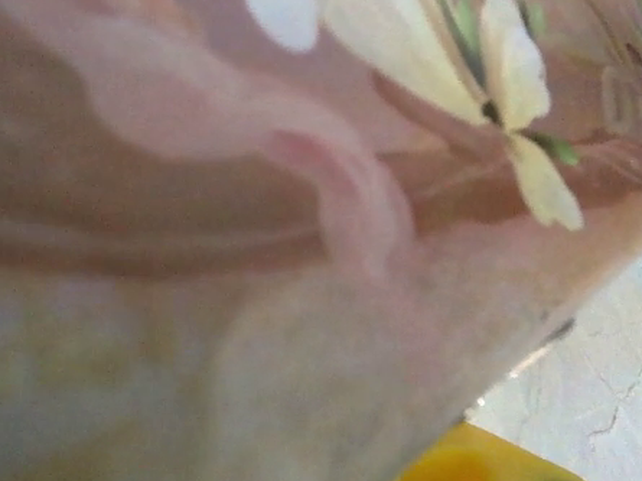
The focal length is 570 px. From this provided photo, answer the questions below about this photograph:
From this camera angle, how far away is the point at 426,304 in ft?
0.204

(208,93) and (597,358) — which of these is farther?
(597,358)

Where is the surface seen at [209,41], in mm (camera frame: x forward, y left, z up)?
(52, 10, 19)

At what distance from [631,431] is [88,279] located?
0.774 ft

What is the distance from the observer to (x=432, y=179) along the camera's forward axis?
6.6 centimetres

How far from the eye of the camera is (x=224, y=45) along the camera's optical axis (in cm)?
5.3

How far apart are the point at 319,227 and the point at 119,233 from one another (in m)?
0.019

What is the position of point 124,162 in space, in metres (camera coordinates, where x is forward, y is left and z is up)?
(0.046, 0.016, 0.006)

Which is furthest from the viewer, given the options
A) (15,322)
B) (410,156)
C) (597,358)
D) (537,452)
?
(597,358)

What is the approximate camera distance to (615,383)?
22.5 centimetres

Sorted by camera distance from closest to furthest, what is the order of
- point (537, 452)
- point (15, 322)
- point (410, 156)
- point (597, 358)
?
point (15, 322) → point (410, 156) → point (537, 452) → point (597, 358)

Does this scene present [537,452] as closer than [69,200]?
No

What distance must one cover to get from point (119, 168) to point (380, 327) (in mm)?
30

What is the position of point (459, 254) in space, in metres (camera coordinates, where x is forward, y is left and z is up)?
(0.066, -0.016, -0.002)

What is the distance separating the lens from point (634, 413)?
8.99 inches

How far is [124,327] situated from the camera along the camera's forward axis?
0.046m

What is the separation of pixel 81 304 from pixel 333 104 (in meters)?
0.031

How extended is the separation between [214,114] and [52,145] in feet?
0.047

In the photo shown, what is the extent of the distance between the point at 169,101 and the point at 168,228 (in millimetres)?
11

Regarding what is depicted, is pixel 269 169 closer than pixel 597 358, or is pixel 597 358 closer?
pixel 269 169

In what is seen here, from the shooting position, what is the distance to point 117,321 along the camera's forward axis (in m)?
0.045

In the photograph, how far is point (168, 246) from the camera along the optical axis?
48 mm

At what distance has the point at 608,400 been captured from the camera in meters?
0.217
